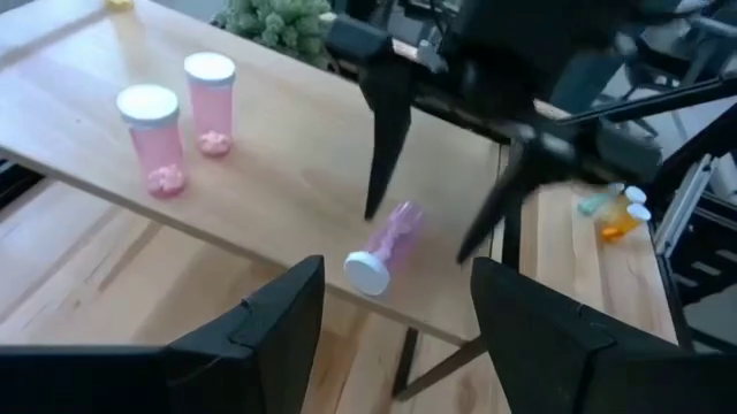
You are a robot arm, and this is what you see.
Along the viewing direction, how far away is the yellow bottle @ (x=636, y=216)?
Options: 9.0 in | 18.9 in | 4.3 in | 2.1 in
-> 18.9 in
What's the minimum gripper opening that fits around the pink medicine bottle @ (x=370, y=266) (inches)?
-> 0.9 in
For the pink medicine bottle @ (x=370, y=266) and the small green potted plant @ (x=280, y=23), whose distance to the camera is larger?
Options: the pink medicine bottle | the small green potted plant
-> the small green potted plant
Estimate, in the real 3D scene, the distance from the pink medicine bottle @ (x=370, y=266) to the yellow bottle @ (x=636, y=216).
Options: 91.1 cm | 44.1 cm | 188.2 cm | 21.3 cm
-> 44.1 cm
